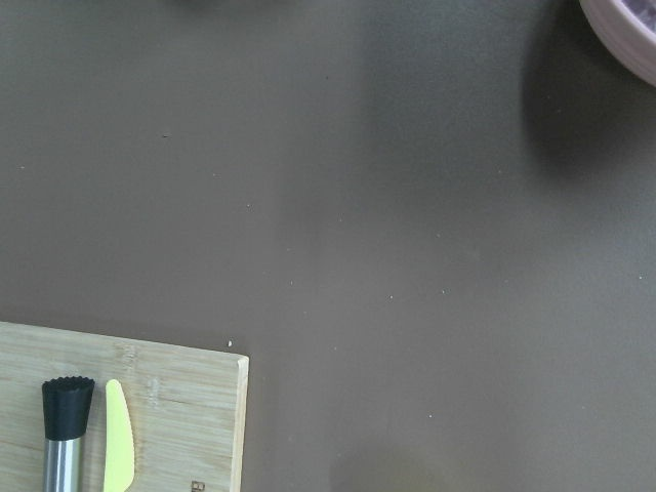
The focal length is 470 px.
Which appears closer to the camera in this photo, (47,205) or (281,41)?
(281,41)

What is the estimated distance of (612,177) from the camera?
0.28m

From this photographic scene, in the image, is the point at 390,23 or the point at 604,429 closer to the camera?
the point at 604,429

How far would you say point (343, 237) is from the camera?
0.32 m

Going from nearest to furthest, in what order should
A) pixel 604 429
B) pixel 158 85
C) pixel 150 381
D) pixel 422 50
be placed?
1. pixel 604 429
2. pixel 422 50
3. pixel 150 381
4. pixel 158 85

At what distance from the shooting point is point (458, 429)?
296mm

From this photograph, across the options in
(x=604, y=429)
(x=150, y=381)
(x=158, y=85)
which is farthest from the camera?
(x=158, y=85)

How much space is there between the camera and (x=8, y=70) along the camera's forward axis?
38.9 cm

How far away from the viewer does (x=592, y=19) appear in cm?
22.9

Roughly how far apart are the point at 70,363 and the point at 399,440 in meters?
0.24

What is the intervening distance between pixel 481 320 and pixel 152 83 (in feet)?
0.95

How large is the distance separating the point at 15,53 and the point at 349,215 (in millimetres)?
312

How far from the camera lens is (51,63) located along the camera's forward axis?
379 mm

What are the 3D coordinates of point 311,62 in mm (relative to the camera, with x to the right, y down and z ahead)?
(-13, -126, 327)

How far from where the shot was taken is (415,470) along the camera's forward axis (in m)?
0.30

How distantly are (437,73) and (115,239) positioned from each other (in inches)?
10.27

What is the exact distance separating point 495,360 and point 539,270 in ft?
0.20

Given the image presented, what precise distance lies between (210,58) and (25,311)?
9.69 inches

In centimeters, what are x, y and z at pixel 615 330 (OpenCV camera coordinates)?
(16.8, 5.1, 27.7)

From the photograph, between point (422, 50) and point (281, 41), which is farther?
point (281, 41)

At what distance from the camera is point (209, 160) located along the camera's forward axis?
1.126 ft

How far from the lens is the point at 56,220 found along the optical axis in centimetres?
37.2

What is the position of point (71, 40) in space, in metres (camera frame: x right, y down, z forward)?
(-0.205, -0.162, 0.375)
